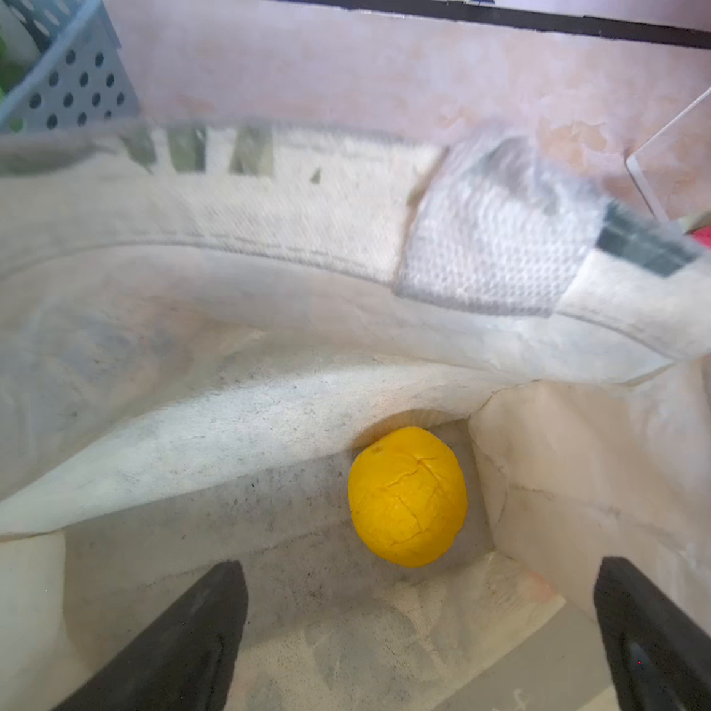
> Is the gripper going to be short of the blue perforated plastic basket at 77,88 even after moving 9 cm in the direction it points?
yep
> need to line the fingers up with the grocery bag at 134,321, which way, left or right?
left
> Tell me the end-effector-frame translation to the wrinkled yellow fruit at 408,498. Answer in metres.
left by 0.003 m, down by 0.080 m, forward by 0.106 m
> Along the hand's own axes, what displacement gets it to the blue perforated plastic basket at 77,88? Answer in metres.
left by 0.187 m, up by 0.107 m, forward by 0.207 m
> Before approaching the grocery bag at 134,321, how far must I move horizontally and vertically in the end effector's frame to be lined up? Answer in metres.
left by 0.075 m, up by 0.045 m
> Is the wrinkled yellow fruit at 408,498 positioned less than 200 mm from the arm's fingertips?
yep
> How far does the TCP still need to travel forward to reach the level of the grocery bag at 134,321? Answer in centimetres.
approximately 4.2 cm
